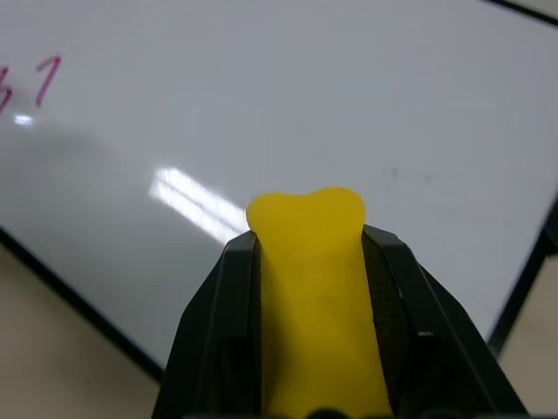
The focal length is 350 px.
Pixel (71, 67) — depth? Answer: 15.4cm
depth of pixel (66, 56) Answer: 15.6cm
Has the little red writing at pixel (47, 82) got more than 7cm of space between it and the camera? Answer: Yes
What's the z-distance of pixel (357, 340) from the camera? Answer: 8.2cm
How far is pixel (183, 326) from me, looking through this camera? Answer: 6.6cm
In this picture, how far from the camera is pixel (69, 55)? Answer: 15.6cm
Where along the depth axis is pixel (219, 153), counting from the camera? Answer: 13.7cm
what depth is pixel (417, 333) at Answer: 6.1cm
